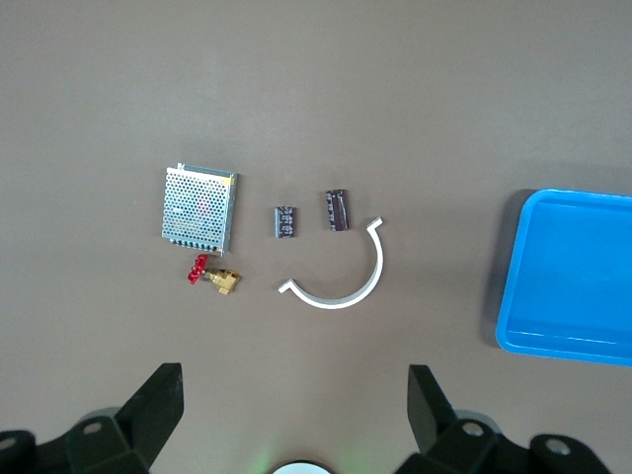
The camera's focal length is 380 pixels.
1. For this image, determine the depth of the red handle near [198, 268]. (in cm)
60.6 cm
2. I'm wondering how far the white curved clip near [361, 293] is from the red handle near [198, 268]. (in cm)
26.2 cm
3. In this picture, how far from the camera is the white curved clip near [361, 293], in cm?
61.1 cm
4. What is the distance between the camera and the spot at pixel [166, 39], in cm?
57.0 cm
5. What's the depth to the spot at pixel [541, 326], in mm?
628 mm
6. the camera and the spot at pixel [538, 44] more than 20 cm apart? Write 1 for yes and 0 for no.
1
